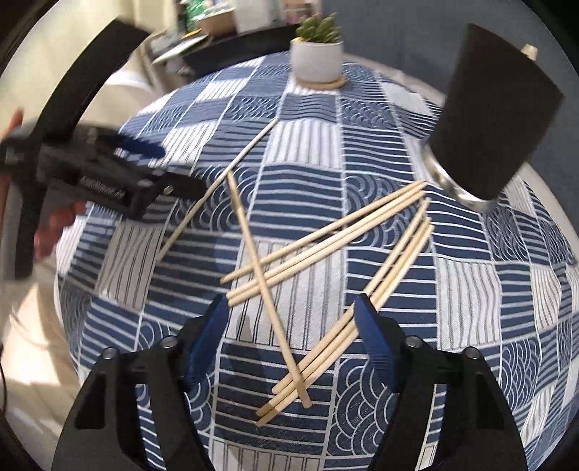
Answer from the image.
the point at <356, 237>/the point at <313, 338> closer to camera: The point at <313, 338>
measured distance the point at <334, 422> to the point at <419, 199>: 7.3 in
the point at <269, 242> z distance from camera: 6.4 in
further back: the point at <179, 269> or the point at <334, 422>: The point at <179, 269>
distance the point at <356, 237> to the point at <313, 338>: 3.1 in
